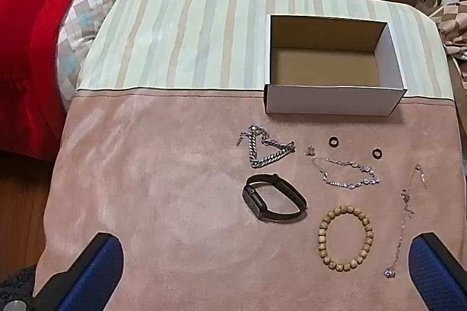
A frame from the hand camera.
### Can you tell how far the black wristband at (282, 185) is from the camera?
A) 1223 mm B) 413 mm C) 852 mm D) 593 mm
B) 413 mm

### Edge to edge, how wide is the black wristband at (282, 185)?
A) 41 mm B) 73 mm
B) 73 mm

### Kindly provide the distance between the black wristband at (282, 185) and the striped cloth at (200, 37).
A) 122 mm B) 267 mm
B) 267 mm

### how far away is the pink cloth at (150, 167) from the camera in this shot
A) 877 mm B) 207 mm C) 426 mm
C) 426 mm

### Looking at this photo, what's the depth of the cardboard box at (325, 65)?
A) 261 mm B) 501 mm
B) 501 mm

